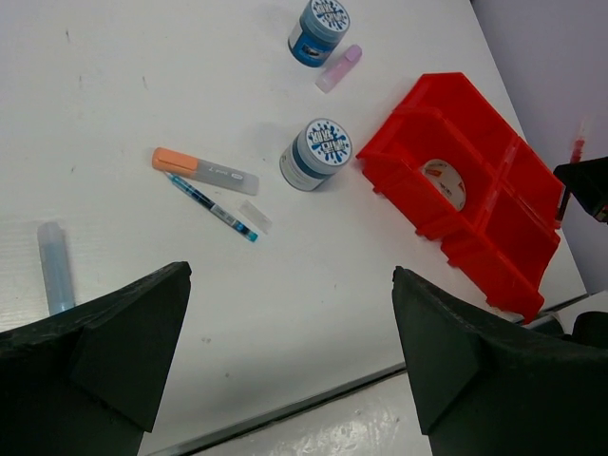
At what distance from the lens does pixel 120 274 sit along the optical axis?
35.1cm

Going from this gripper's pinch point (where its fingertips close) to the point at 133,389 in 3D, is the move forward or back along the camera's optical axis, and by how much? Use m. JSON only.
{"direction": "back", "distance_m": 0.047}

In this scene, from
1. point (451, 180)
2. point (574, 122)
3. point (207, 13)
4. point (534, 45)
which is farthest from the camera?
point (534, 45)

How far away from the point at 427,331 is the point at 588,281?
82.0cm

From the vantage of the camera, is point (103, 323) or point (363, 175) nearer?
point (103, 323)

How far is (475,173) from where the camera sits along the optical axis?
53.9 cm

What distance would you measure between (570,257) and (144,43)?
2.622 ft

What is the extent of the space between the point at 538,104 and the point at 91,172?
0.841 meters

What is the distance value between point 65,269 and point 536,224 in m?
0.603

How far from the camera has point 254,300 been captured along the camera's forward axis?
1.320 feet

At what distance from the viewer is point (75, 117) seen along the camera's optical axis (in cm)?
37.6

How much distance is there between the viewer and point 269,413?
37.5 cm

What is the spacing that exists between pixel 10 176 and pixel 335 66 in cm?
42.9

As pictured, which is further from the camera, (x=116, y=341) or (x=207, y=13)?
(x=207, y=13)

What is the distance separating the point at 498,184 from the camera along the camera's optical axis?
532mm

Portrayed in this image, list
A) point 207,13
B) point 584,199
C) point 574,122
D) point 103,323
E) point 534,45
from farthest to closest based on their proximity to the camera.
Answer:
point 534,45, point 574,122, point 207,13, point 584,199, point 103,323

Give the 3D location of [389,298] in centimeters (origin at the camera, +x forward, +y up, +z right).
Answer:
(48.4, -8.7, 11.0)

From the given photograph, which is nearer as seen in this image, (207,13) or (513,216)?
(207,13)

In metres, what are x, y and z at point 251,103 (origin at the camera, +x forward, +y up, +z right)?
(0.479, 0.165, -0.068)

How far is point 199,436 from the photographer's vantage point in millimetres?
341

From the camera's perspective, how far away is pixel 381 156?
479 millimetres

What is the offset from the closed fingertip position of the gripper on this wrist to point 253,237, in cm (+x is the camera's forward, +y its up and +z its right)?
(27.0, 1.0, -5.1)

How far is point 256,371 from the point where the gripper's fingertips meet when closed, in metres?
0.268

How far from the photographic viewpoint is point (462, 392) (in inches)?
3.25

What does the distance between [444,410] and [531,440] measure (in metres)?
0.033

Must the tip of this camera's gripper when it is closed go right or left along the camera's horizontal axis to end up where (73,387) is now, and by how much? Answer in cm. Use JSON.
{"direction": "left", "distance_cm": 4.1}

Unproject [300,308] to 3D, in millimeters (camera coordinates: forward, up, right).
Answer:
(424, -87, -4)
